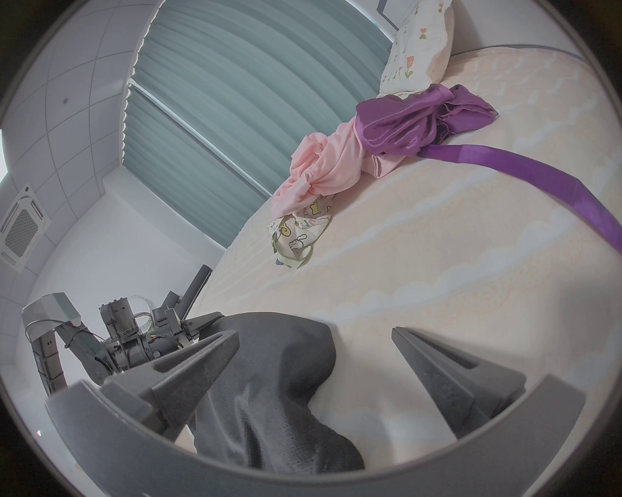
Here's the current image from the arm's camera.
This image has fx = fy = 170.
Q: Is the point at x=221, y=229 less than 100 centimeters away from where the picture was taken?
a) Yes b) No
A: b
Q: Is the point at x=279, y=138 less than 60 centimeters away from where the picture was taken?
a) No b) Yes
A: a
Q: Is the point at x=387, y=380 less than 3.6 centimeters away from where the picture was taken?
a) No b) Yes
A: a
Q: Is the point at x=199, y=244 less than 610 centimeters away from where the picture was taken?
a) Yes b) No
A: a
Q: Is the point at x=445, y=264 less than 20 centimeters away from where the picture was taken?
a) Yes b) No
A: a
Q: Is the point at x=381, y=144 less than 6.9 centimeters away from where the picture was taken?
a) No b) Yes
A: a
